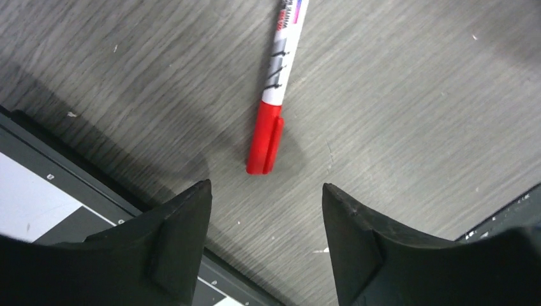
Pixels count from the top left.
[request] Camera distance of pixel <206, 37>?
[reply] 11.9 centimeters
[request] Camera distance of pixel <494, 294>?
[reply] 4.1 centimeters
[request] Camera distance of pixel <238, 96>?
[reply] 13.6 centimeters
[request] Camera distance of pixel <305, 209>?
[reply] 18.6 centimeters
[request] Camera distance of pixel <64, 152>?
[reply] 11.3 centimeters
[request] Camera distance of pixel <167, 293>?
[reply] 8.7 centimeters
